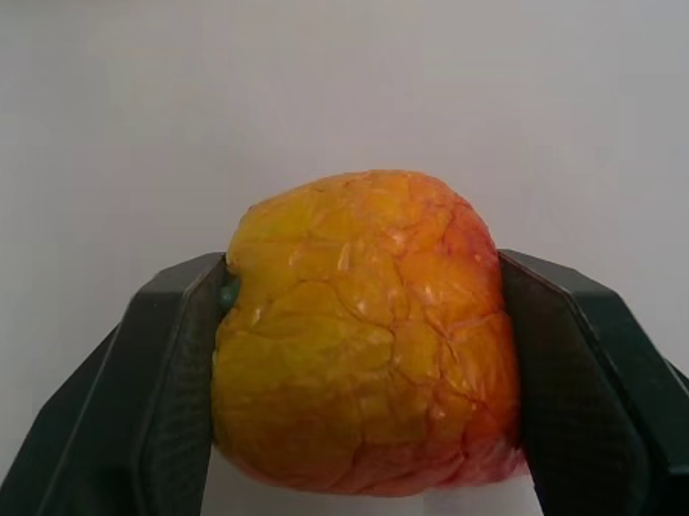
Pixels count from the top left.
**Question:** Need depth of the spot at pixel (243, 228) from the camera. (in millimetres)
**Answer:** 93 millimetres.

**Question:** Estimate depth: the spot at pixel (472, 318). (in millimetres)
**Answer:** 81 millimetres.

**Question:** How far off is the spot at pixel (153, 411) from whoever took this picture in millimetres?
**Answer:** 61 millimetres.

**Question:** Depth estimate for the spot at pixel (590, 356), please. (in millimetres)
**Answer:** 67 millimetres.

